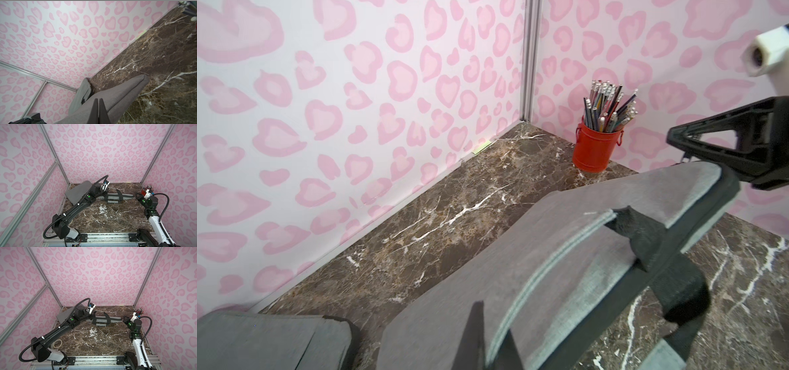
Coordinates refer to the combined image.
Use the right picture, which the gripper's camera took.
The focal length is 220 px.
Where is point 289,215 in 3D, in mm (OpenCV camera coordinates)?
(-379, 53, 404)

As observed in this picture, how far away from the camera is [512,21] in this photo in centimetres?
59.3

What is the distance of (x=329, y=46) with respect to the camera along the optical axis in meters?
0.347

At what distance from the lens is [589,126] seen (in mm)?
540

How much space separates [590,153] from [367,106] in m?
0.509

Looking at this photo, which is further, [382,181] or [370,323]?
[382,181]

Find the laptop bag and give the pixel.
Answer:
[571, 263]

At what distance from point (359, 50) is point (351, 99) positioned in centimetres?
7.9

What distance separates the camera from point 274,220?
38.8 cm

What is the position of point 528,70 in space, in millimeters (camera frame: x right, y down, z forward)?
(109, -336, 700)

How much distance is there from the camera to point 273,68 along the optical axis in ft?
1.019

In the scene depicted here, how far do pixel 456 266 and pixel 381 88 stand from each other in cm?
35.8

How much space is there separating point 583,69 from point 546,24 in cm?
15.7

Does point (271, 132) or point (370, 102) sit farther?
point (370, 102)

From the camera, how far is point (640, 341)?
1.159 ft

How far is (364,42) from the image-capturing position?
1.238 feet

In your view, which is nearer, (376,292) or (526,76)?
(376,292)

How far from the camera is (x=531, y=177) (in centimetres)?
60.0
